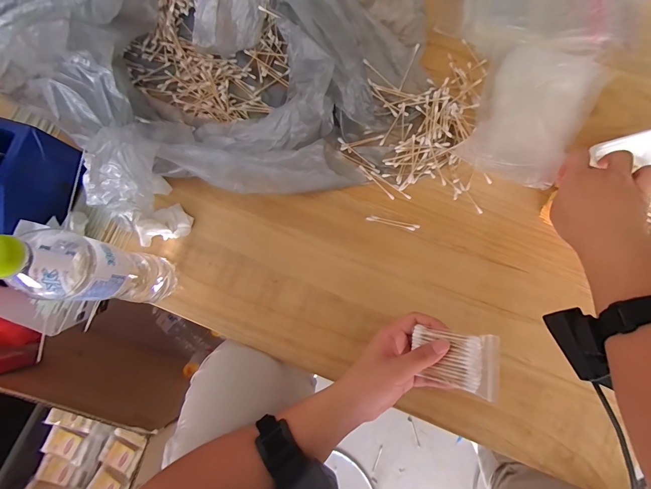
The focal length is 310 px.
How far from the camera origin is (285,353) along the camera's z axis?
1.410ft

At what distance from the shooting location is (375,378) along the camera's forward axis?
33.9 centimetres

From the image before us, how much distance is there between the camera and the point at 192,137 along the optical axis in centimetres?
41.2

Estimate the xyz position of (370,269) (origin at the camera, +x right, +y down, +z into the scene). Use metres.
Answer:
(0.066, 0.037, 0.449)

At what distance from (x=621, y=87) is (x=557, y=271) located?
0.315 metres

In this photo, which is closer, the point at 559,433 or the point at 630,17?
the point at 559,433

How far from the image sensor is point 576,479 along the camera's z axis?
38.6 centimetres

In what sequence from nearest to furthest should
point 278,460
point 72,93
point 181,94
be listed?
point 278,460
point 72,93
point 181,94

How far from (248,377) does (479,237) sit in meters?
0.380

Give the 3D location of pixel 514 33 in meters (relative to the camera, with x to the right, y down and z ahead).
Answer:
(0.293, -0.328, 0.482)

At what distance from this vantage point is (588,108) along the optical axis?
17.72 inches

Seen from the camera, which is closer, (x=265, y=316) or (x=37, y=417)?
(x=265, y=316)

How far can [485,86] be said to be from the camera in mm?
469

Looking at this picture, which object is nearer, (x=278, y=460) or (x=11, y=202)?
(x=278, y=460)

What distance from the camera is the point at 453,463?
864mm

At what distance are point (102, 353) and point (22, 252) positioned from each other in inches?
33.50

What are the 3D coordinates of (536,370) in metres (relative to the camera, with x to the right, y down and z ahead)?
(0.281, 0.167, 0.414)

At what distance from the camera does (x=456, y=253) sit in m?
0.446

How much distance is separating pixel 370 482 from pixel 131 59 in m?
1.101

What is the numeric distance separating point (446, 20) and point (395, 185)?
11.38 inches

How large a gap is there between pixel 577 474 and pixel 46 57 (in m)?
0.868

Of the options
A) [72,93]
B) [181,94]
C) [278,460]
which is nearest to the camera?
[278,460]

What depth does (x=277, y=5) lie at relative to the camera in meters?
0.439
